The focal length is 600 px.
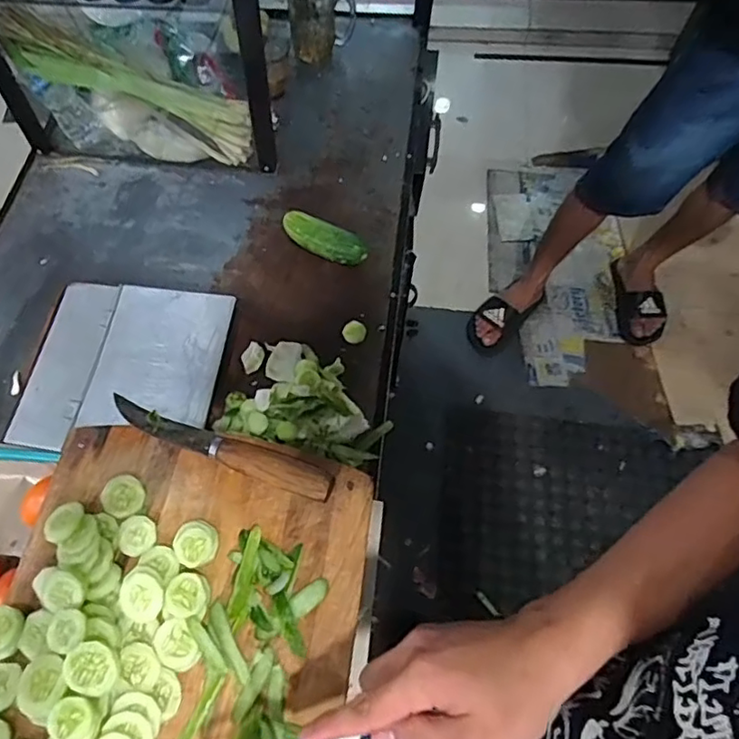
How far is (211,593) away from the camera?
1.516 feet

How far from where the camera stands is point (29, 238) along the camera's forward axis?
790 mm

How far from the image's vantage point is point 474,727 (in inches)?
13.58

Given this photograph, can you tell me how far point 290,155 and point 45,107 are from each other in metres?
0.368

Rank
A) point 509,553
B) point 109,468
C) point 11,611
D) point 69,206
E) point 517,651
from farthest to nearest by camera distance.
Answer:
point 509,553 > point 69,206 > point 109,468 > point 11,611 > point 517,651

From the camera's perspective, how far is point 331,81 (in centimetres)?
97.5

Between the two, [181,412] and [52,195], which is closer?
[181,412]

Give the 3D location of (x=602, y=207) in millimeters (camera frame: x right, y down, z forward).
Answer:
(534, -380, 1472)

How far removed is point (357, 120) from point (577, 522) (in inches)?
42.40

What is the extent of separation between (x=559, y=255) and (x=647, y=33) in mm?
1278

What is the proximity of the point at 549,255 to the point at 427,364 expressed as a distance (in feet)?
1.363

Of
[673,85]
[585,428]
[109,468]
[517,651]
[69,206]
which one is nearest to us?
[517,651]

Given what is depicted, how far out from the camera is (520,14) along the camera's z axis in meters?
2.351

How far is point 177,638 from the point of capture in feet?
1.445

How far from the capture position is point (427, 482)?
154.8 centimetres

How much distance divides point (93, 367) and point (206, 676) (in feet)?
1.359

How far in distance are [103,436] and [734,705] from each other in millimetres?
471

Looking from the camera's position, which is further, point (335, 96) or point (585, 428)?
point (585, 428)

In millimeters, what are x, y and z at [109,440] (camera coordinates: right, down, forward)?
(-237, 64, 513)

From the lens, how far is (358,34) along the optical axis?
100.4 centimetres

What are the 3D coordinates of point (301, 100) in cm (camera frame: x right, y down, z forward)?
(-11.4, -43.5, 94.6)

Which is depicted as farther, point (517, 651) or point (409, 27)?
point (409, 27)

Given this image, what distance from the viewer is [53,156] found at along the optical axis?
866mm
